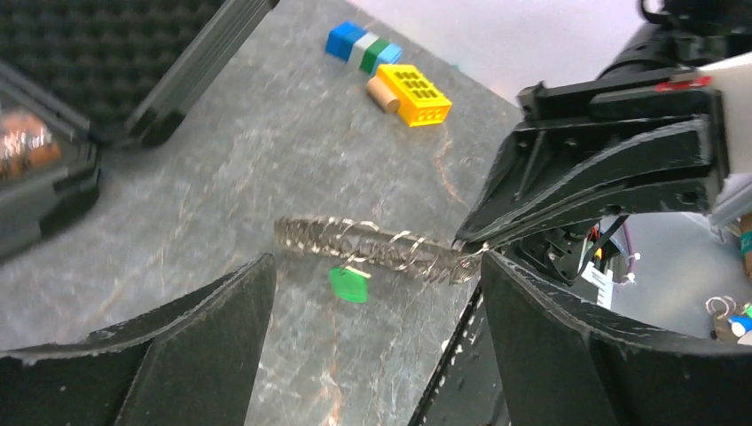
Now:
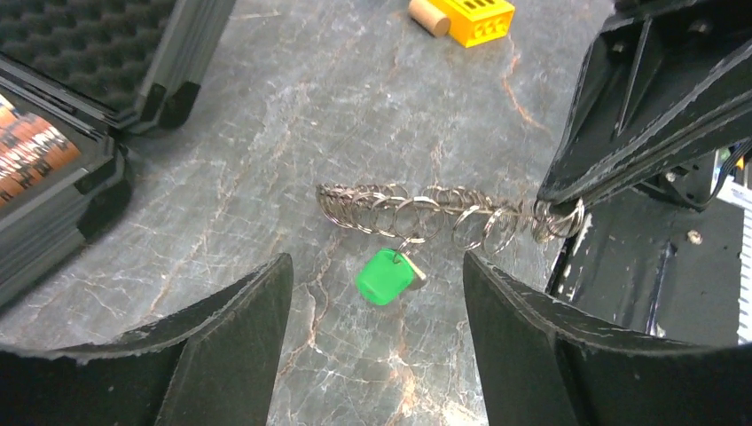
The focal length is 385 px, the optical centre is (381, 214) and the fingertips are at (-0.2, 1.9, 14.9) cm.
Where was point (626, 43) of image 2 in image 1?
[527, 142]
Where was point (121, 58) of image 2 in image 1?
[113, 77]
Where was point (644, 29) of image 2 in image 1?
[539, 136]
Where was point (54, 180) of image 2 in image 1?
[30, 176]
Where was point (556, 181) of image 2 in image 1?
[471, 226]
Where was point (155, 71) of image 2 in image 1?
[155, 96]
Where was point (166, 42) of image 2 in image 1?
[173, 71]
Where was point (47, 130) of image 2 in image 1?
[35, 128]
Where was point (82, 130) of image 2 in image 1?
[64, 134]
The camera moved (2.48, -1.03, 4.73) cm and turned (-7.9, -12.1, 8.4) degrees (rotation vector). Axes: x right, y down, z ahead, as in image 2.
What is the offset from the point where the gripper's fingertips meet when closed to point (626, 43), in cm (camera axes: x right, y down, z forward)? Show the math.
Match in image 1: (527, 142)
Lens distortion: too large to triangulate
Depth by eye ~ 16.1 cm
Right of the camera ~ 10.4 cm
Down from the camera ~ -7.3 cm
Offset = (right, down, depth) - fingertips = (10.4, -7.3, 16.1) - (-0.2, 1.9, 14.9) = (10.6, -9.2, 1.2) cm
Between the fingers? no
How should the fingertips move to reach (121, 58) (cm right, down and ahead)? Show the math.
Match in image 1: (113, 77)
Lens distortion: small
Without the rotation = (113, 77) rotated by (7.9, 12.1, -8.4) degrees = (191, 68)
Parallax in x = 191 - 121 = 70 px
Pixels from centre = 191 - 381 = -190 px
Depth = (focal length * move right - pixels from centre * move ahead) / parallax = (385 * 2.48 - (-190) * 4.73) / 70 = (954.8 - (-898.7)) / 70 = 1853.5 / 70 = 26.5 cm
Right of the camera ~ -18.2 cm
Down from the camera ~ -10.9 cm
Offset = (right, down, depth) - fingertips = (-18.2, -10.9, 26.5) - (-0.2, 1.9, 14.9) = (-18.0, -12.8, 11.6) cm
Between the fingers? no
